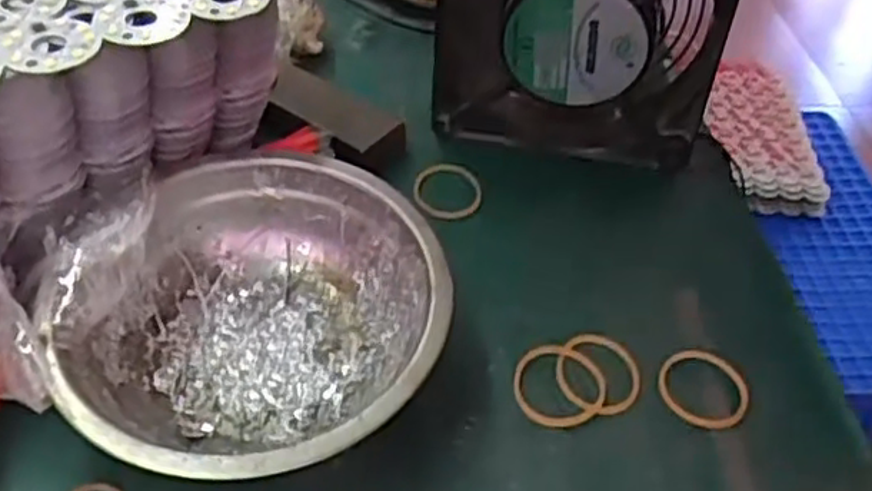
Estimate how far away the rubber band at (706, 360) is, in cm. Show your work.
Endpoints: (657, 388), (749, 388)
True size ≈ 3.3 cm
Size in pixels = 749 - 657 = 92 px
Focal length ≈ 870 px
Depth = focal length · true size / size in pixels = 870 · 3.3 / 92 = 31.2 cm
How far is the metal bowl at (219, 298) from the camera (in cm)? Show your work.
Endpoints: (33, 310), (454, 310)
True size ≈ 14.2 cm
Size in pixels = 454 - 33 = 421 px
Depth = focal length · true size / size in pixels = 870 · 14.2 / 421 = 29.3 cm
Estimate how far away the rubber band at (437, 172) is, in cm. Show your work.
Endpoints: (411, 192), (482, 192)
True size ≈ 3.1 cm
Size in pixels = 482 - 411 = 71 px
Depth = focal length · true size / size in pixels = 870 · 3.1 / 71 = 38.0 cm
